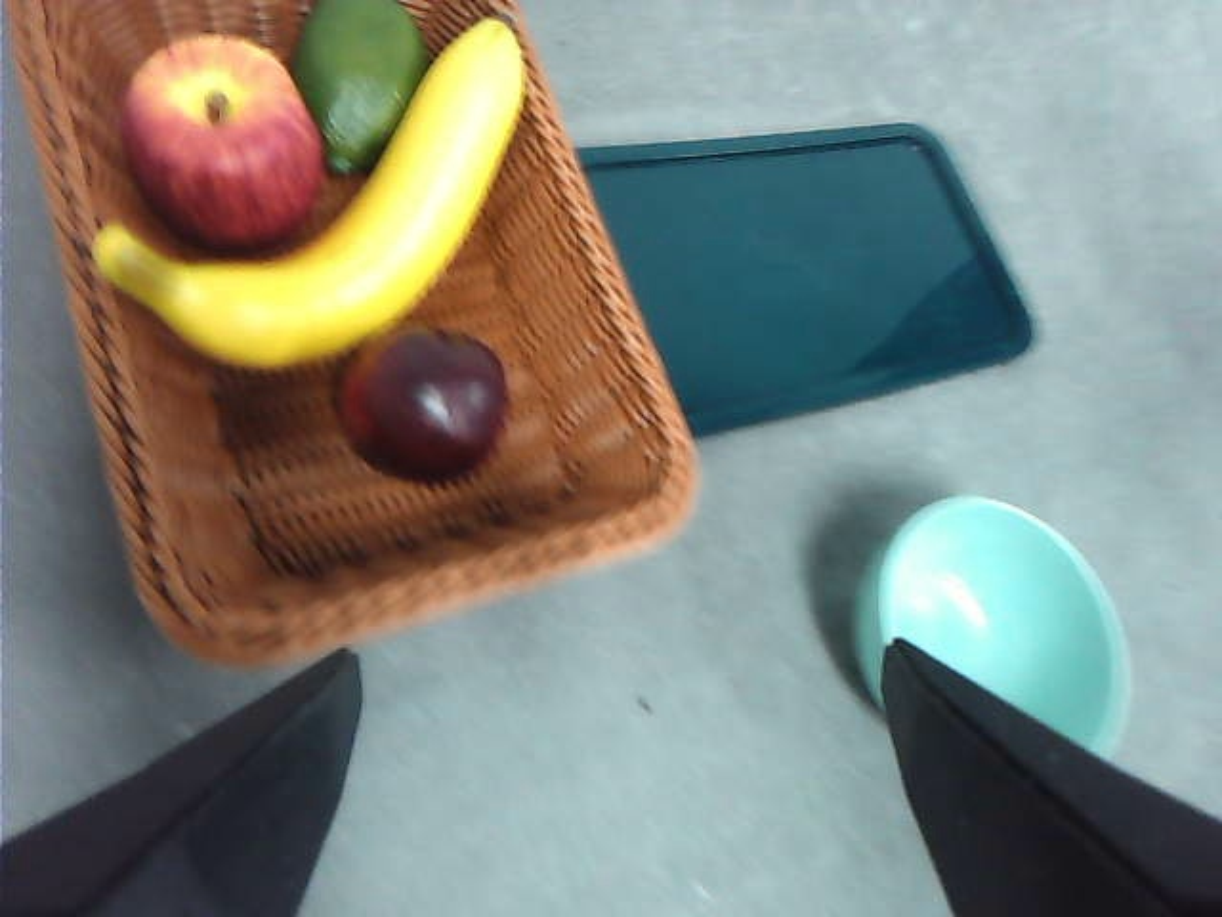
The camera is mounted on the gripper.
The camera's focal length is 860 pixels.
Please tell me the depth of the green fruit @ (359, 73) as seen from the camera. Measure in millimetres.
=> It's roughly 355 millimetres from the lens.
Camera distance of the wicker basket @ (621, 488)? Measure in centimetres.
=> 34.8 centimetres from the camera.
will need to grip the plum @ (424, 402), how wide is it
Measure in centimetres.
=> Around 5.9 centimetres, I'd say.
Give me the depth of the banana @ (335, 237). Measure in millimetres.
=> Depth: 340 millimetres.
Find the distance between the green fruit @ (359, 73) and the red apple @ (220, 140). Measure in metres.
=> approx 0.073 metres
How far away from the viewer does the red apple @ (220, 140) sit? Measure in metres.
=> The depth is 0.309 metres.
